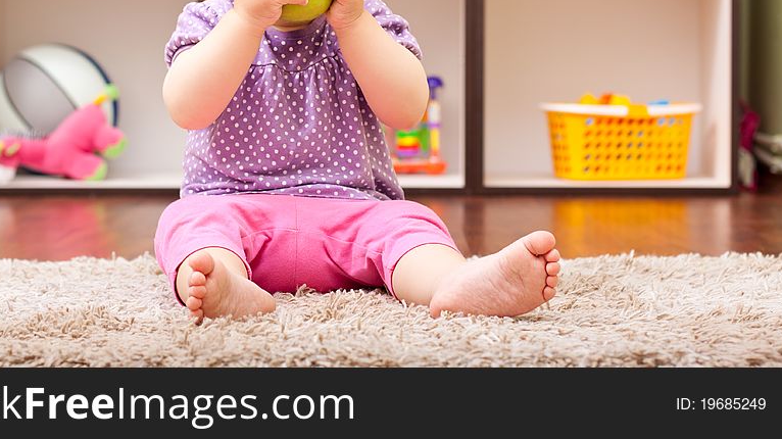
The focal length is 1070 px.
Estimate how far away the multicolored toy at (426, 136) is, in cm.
218.2
